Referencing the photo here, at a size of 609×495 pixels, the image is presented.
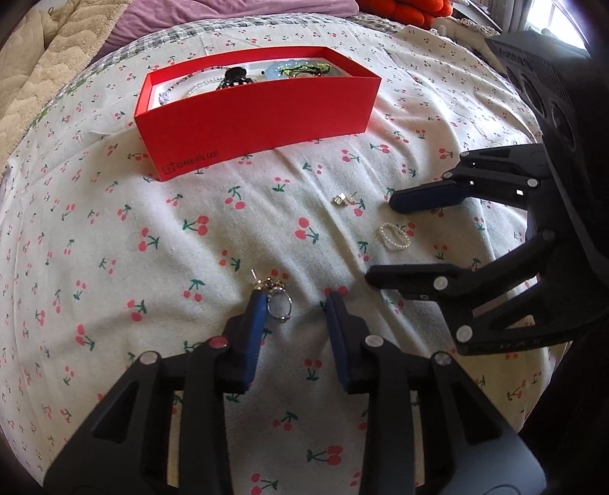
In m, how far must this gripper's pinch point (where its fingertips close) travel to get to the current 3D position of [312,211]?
0.054

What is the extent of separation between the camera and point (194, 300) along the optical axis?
10.9cm

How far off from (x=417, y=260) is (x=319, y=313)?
72mm

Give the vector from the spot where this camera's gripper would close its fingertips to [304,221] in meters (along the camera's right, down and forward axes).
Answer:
(0.006, -0.046, 0.007)

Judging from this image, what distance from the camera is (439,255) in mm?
134

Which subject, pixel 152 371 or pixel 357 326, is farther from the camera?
pixel 357 326

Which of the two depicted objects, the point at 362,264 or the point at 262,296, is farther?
the point at 362,264

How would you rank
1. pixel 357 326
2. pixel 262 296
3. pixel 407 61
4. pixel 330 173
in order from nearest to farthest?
pixel 357 326
pixel 262 296
pixel 330 173
pixel 407 61

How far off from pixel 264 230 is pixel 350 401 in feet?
0.335

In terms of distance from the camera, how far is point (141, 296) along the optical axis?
0.103 m

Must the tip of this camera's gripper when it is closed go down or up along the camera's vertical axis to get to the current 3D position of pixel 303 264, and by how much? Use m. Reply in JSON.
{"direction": "up", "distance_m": 0.022}

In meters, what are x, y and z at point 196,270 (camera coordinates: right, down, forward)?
(-0.052, 0.016, 0.117)

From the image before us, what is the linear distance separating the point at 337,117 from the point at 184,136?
0.113 metres

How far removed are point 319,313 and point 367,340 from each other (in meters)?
0.040

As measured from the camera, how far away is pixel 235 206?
0.137m

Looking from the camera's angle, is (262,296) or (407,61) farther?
(407,61)

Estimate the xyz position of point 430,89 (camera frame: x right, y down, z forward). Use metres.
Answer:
(0.212, -0.234, 0.264)

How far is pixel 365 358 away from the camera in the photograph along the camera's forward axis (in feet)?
0.225

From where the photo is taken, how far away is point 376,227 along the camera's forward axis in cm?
14.2

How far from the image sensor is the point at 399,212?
15.0cm

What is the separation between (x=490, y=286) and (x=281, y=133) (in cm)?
16.0

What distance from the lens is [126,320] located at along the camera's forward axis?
9.6 cm

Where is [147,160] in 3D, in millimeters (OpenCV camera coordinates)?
(-113, -62, 148)

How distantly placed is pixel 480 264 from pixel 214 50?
15.99 inches

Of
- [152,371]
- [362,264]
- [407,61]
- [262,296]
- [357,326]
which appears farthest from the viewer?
[407,61]

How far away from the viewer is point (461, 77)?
0.905ft

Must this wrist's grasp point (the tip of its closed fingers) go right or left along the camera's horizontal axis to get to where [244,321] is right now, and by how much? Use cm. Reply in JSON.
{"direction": "left", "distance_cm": 2.0}
